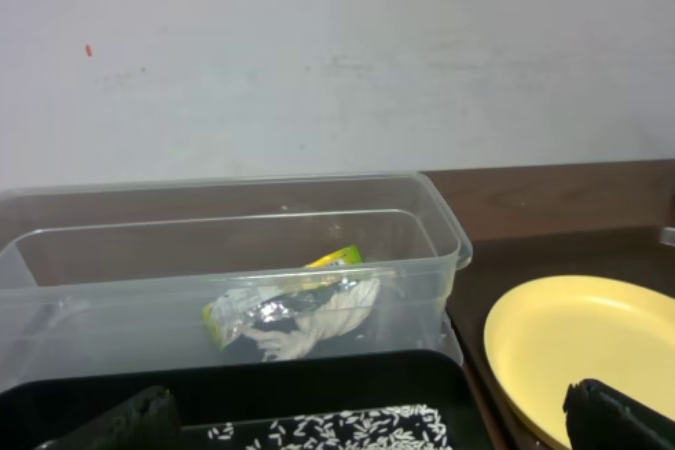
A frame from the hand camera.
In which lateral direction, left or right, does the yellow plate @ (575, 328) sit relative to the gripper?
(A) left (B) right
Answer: (B)
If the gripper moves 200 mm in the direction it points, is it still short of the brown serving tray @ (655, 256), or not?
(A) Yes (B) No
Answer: (A)
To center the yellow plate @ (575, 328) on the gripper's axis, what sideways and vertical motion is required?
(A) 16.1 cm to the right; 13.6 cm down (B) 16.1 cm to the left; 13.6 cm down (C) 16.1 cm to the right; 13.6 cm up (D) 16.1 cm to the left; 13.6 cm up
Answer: (A)
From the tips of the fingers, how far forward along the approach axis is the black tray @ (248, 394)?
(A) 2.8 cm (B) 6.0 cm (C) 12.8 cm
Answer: (C)
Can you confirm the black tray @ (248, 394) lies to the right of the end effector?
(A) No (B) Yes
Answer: (A)
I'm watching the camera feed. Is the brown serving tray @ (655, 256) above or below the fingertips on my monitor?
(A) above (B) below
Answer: (A)
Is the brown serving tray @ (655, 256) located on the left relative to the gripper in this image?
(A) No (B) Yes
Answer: (A)
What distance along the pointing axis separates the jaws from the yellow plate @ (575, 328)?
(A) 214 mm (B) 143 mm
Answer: (A)
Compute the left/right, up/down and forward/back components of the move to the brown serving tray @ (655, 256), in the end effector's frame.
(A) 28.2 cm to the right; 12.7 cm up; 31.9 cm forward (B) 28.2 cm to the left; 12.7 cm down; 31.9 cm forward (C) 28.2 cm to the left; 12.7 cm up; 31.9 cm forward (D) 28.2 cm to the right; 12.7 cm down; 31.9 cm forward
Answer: (D)
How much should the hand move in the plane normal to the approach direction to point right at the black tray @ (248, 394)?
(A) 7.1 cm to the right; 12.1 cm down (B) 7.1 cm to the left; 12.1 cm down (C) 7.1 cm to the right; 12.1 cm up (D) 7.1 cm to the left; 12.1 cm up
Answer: (B)
